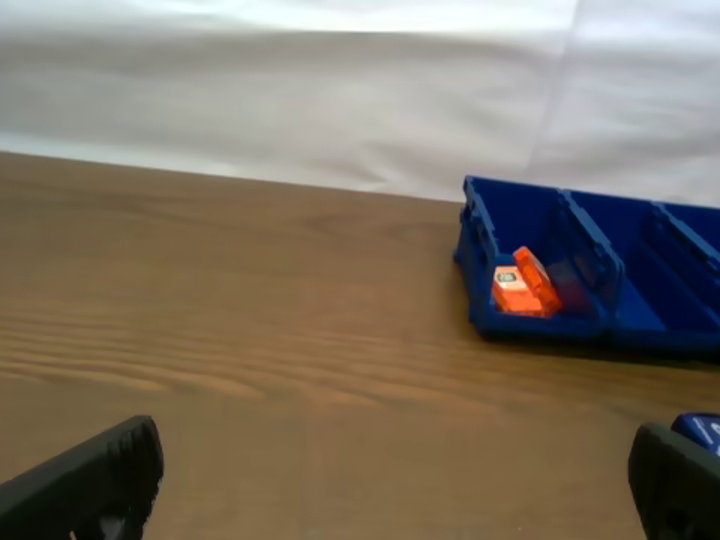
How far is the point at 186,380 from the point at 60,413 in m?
0.072

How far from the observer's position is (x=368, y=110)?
56.0 centimetres

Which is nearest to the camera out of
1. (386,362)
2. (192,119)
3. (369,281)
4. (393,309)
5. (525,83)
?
(386,362)

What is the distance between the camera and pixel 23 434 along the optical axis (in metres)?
0.283

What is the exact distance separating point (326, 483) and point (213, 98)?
452mm

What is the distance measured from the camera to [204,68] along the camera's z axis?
1.790ft

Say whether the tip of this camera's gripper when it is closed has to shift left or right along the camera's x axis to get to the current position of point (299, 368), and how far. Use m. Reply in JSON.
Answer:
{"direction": "left", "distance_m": 0.048}

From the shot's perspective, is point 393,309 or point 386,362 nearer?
point 386,362

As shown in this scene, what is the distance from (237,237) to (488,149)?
12.21 inches

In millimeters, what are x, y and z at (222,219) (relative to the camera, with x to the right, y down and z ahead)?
(-143, -53, 520)

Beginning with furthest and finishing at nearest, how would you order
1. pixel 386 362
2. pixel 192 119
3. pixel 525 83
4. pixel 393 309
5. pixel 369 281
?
pixel 192 119, pixel 525 83, pixel 369 281, pixel 393 309, pixel 386 362

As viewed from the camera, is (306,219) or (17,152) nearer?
(306,219)

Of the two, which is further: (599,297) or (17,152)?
(17,152)

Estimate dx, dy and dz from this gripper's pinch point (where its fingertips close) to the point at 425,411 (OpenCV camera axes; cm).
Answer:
(3.9, 5.9, 22.8)

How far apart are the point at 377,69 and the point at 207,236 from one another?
0.257 metres

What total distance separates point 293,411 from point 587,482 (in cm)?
18.7

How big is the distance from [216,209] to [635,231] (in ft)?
1.460

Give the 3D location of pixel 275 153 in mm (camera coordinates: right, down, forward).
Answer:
(-101, -140, 594)

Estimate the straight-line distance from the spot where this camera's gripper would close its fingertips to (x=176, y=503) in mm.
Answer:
208

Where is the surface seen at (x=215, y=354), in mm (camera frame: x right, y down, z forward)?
(-102, 60, 351)

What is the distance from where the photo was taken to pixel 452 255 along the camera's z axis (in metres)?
0.506

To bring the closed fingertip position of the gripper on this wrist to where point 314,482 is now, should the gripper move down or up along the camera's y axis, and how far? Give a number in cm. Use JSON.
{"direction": "down", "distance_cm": 8.3}

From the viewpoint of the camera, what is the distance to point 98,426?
0.292 meters

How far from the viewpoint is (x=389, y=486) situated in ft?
0.902

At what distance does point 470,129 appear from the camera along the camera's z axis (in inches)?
22.28

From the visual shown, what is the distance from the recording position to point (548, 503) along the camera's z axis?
274mm

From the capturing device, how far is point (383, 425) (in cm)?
31.1
